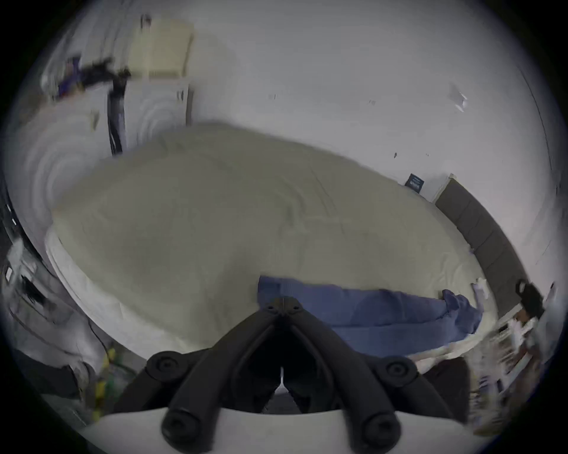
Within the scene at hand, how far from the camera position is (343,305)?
25.7 centimetres

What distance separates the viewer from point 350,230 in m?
0.401

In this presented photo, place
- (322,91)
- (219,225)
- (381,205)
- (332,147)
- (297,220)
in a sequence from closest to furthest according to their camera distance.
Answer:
(219,225) → (297,220) → (381,205) → (322,91) → (332,147)

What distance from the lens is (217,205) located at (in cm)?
33.6

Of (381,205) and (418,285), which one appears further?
(381,205)

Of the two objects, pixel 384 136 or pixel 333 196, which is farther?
pixel 384 136

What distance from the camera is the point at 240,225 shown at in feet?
1.041

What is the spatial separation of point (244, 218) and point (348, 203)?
32.7 cm

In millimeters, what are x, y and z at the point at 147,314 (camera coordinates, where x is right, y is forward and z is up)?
(-189, 159, -120)

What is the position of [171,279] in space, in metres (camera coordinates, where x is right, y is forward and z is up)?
(-0.169, 0.209, -0.078)

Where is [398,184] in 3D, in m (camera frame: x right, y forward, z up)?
(0.810, 0.998, 0.311)

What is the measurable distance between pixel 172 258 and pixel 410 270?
553 millimetres

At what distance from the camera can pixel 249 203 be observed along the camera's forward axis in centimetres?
36.7

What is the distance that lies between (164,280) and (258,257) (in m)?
0.160

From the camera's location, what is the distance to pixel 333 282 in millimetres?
285

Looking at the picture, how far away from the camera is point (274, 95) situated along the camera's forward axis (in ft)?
2.886

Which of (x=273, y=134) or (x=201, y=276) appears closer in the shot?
(x=201, y=276)

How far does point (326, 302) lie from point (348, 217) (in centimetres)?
26.0

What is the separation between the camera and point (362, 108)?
843 millimetres

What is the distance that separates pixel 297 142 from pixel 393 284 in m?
0.920

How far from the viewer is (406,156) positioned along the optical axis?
974 millimetres

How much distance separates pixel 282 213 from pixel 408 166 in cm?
125.0

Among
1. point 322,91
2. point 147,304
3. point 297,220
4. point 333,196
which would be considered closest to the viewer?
point 147,304
